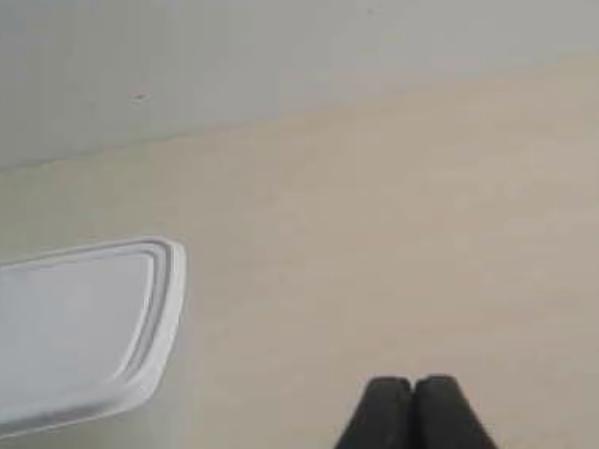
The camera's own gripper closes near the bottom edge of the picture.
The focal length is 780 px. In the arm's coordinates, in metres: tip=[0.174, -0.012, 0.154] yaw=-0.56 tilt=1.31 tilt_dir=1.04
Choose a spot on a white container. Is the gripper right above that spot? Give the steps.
White container: pixel (27, 356)
Going straight down, the gripper lands: below the picture
Offset right in the picture: about -0.184 m
Offset up in the picture: about 0.171 m
Picture right, in the arm's axes = (cos(yaw), sin(yaw)) = (cos(-0.56), sin(-0.56)) = (0.847, -0.531)
Picture up, in the arm's axes = (-sin(yaw), cos(yaw)) = (0.531, 0.847)
Move = offset right * picture right + offset up * picture up = -0.184 * (0.847, -0.531) + 0.171 * (0.531, 0.847) = (-0.065, 0.243) m
Goal = tip + move = (0.174, -0.012) + (-0.065, 0.243) = (0.109, 0.231) m
Length of the move = sqrt((-0.065)^2 + 0.243^2) = 0.252 m
Lined up (within 0.02 m)? 0.252 >= 0.02, so no
